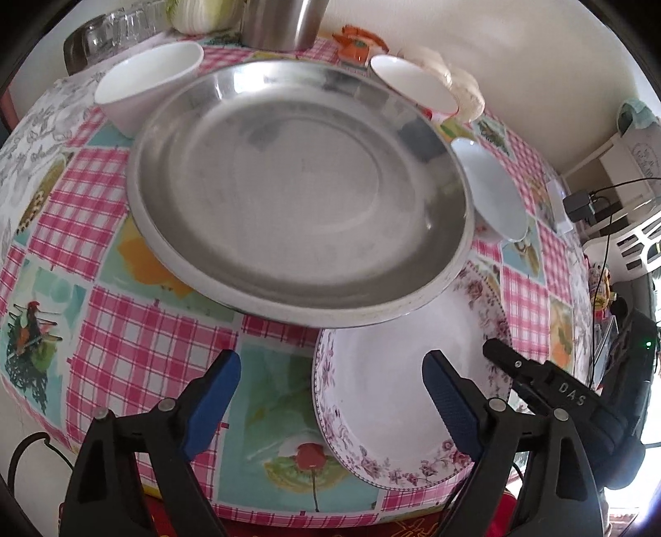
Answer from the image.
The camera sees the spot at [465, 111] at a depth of 28.5 centimetres.
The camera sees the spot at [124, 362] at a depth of 12.2 centimetres.
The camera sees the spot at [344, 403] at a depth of 15.3 centimetres.
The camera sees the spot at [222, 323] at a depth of 15.2 centimetres.
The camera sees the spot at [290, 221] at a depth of 15.2 centimetres.
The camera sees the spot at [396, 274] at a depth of 15.2 centimetres.
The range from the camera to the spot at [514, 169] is 32.8 centimetres.
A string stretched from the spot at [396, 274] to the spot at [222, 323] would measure 11.4 centimetres.
